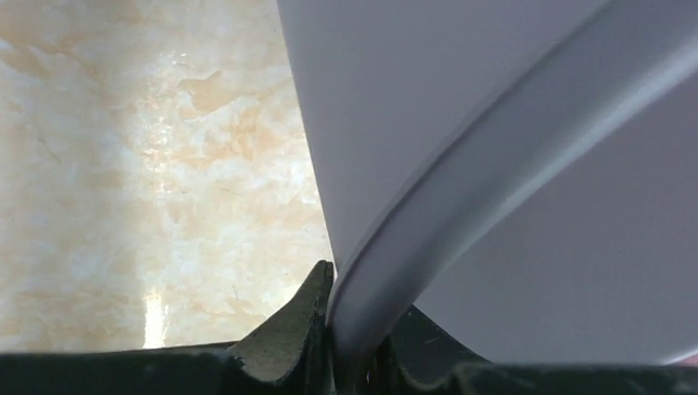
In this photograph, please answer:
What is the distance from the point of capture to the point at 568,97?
6.0 cm

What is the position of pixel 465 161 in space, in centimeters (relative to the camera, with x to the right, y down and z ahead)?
(1.7, -0.5, 6.8)

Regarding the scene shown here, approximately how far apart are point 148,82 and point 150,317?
0.212m

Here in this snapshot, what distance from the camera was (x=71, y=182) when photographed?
0.335m

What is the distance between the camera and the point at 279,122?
37.0 cm

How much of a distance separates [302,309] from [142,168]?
0.287 meters

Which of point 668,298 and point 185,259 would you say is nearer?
point 668,298

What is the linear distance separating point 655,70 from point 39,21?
33.3 centimetres

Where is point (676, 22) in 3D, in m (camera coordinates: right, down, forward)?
(0.039, -0.021, 0.055)

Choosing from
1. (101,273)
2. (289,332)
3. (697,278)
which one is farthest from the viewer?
(101,273)

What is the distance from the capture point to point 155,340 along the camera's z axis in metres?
0.428

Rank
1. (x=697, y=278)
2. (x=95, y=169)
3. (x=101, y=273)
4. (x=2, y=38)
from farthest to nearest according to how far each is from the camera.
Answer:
(x=101, y=273) > (x=95, y=169) > (x=2, y=38) > (x=697, y=278)

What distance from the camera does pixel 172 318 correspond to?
0.423m

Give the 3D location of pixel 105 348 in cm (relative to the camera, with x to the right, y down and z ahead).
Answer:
(-1.8, 1.1, 3.3)

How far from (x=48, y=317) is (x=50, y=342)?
0.087 ft

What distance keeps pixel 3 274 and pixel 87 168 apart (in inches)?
4.25

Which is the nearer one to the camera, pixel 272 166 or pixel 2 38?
pixel 2 38

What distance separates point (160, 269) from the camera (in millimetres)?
394

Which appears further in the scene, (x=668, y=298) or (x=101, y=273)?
(x=101, y=273)

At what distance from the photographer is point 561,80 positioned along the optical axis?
6.1cm

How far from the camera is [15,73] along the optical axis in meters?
0.291

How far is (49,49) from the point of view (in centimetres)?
29.1

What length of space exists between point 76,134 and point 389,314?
314 millimetres
